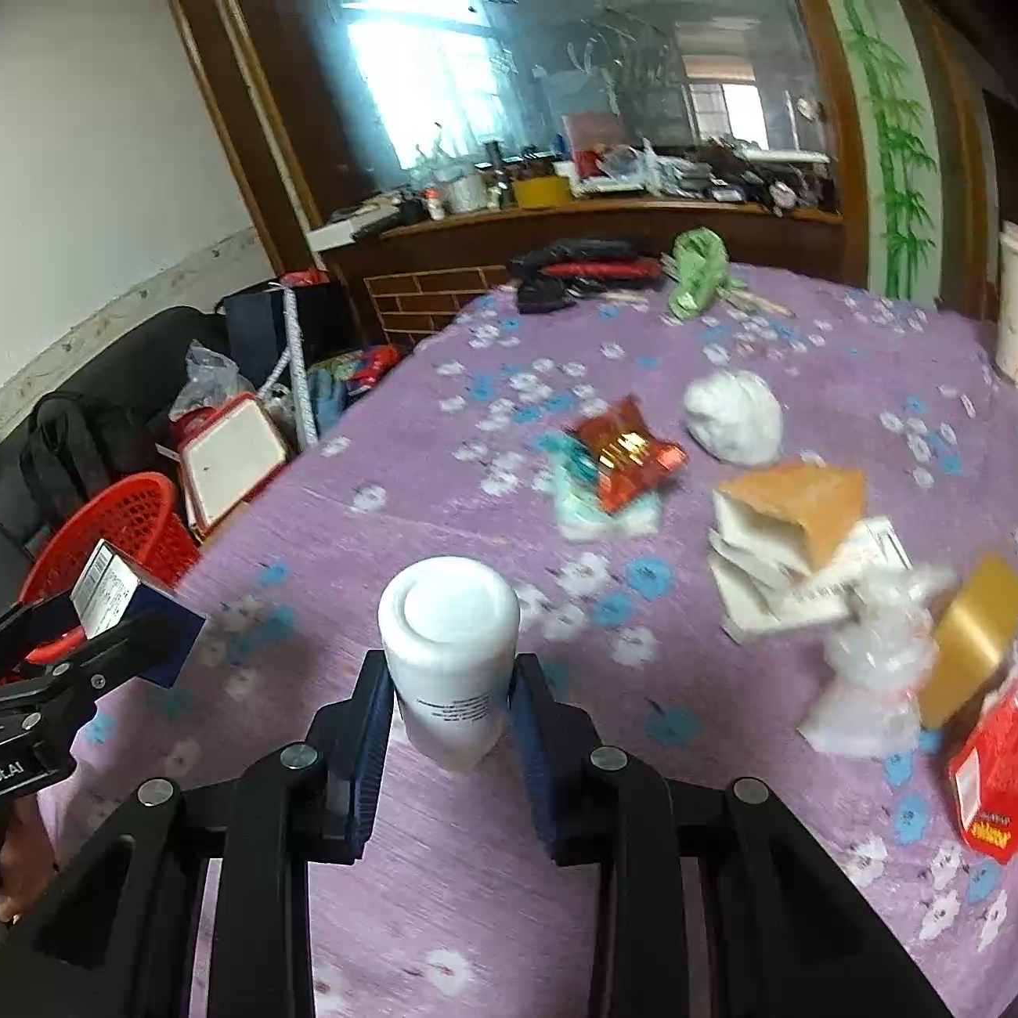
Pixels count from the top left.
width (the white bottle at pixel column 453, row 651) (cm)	3.1
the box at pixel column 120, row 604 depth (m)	0.144
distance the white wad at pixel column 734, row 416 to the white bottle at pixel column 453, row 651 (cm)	23.1
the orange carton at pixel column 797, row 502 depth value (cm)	15.8
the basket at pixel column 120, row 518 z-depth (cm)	41.3
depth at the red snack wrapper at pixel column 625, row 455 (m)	0.233
